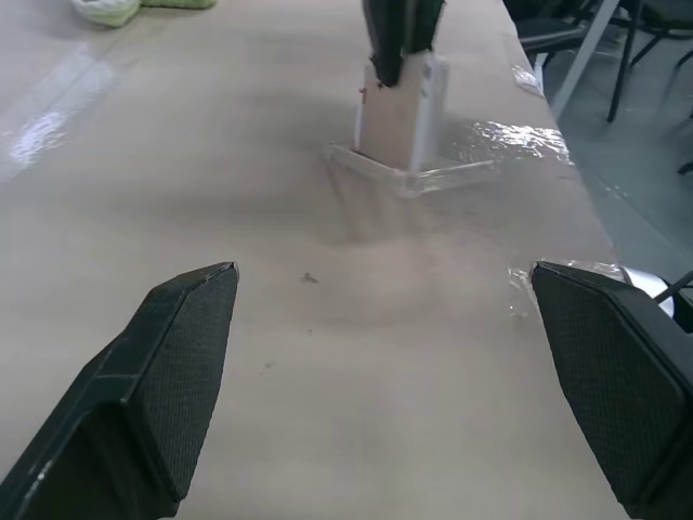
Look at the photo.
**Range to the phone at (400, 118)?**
Around 24.7 centimeters

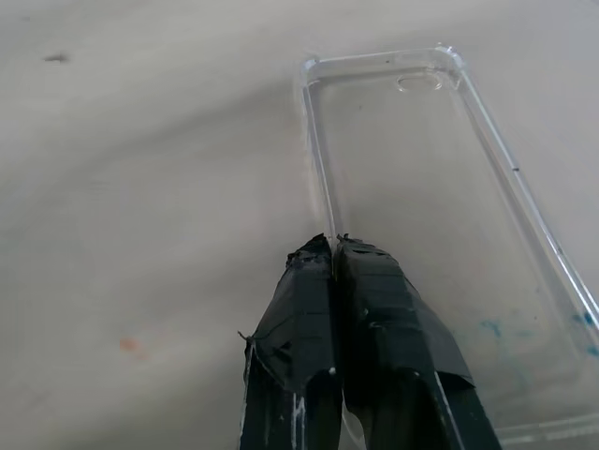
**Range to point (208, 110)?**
Around 12.2 centimeters

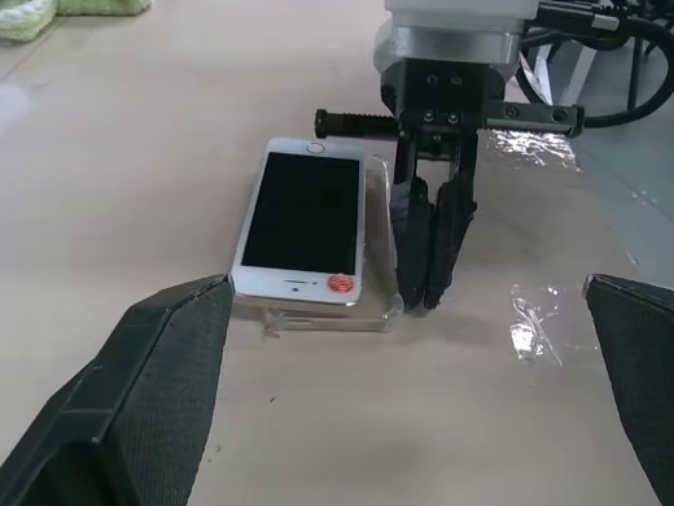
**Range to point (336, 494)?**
Around 16.2 centimeters

